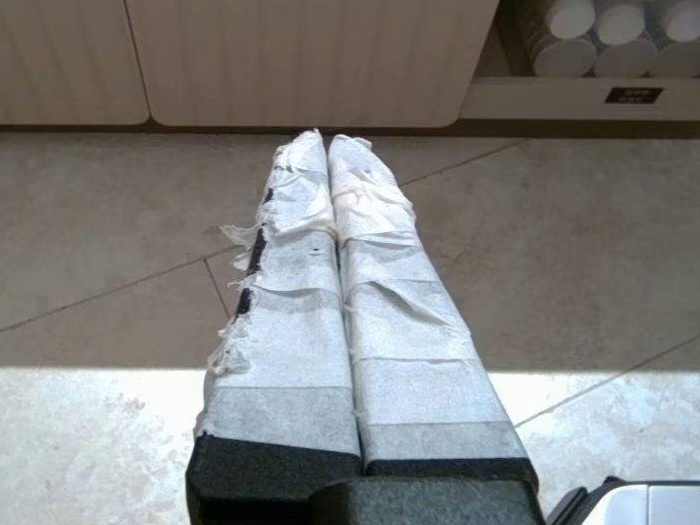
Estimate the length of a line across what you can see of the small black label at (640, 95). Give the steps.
Actual size: about 7.2 cm
Opposite edges: (607, 95), (659, 95)
Size in the image = 659 - 607 = 52 px
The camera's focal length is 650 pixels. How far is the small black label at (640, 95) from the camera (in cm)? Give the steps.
Distance from the camera = focal length * actual size / size in the image = 650 * 7.2 / 52 = 90.0 cm
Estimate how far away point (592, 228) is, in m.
0.890
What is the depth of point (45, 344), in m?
0.793
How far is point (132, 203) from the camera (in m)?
0.916
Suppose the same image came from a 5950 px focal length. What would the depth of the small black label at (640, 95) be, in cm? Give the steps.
Distance from the camera = focal length * actual size / size in the image = 5950 * 7.2 / 52 = 823.8 cm
